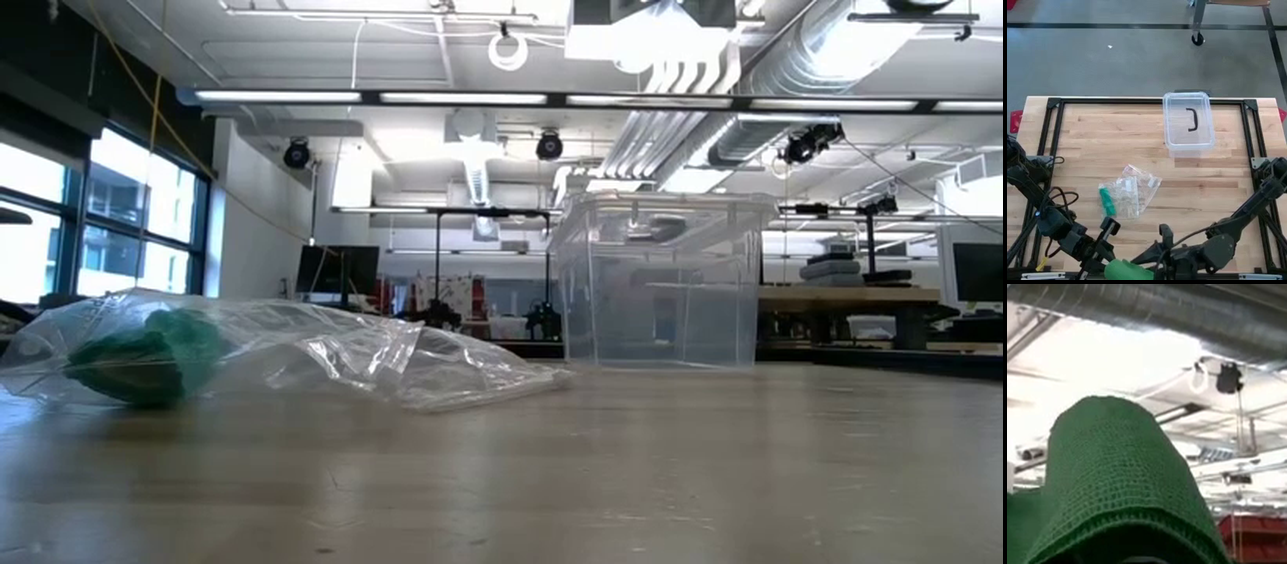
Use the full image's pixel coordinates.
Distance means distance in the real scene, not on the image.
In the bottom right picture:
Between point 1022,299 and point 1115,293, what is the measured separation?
558 millimetres

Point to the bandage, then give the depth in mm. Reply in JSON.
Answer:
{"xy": [1115, 491], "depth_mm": 91}

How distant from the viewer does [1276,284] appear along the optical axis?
3.115m

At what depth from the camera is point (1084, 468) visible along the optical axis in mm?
102

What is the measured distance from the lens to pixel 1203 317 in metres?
3.358

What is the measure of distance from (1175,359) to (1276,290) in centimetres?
129.8

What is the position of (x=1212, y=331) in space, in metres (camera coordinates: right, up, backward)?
(0.417, 0.613, -3.458)

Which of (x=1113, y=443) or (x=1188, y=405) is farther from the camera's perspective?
(x=1188, y=405)

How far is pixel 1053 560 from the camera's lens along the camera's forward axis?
81 mm

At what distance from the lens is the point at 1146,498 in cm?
8.8

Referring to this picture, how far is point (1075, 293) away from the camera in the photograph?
2870 millimetres

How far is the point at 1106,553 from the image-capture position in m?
0.085

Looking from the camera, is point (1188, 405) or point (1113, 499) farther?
point (1188, 405)

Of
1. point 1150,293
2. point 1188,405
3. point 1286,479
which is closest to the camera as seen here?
point 1150,293

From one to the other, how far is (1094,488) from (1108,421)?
2.8 centimetres

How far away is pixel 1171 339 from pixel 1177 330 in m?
0.097

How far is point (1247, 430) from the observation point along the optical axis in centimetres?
542.3

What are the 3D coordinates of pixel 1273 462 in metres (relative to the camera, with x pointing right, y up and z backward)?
(1.367, -0.454, -5.697)
